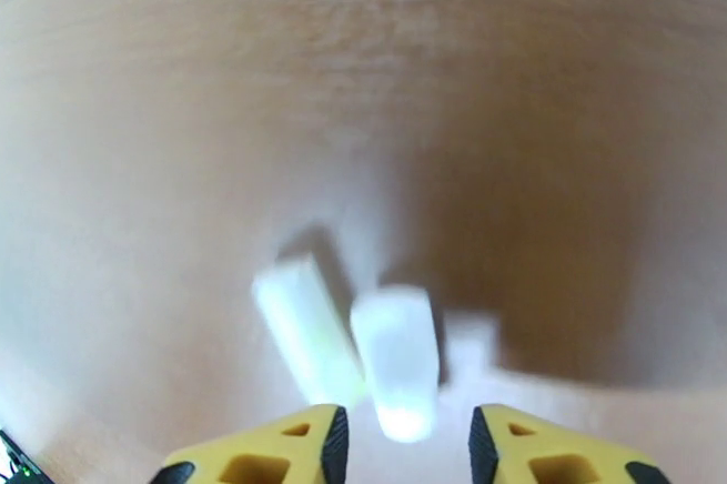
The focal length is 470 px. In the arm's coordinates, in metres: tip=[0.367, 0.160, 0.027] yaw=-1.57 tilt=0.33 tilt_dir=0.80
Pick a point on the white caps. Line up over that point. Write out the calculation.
White caps: at (396, 359)
Spot straight below the gripper: (446, 374)
Error right in the picture ~ -0.010 m
Error up in the picture ~ 0.005 m
Picture right, in the arm's axes = (cos(yaw), sin(yaw)) = (cos(-1.57), sin(-1.57)) = (0.001, -1.000)
Picture up, in the arm's axes = (-sin(yaw), cos(yaw)) = (1.000, 0.001)
Move = error right * picture right + error up * picture up = -0.010 * (0.001, -1.000) + 0.005 * (1.000, 0.001) = (0.005, 0.010) m
Target = tip + move = (0.367, 0.160) + (0.005, 0.010) = (0.372, 0.170) m
Length of the move = sqrt(0.005**2 + 0.010**2) = 0.011 m
Already lined up (within 0.02 m)? 0.011 < 0.02, so yes
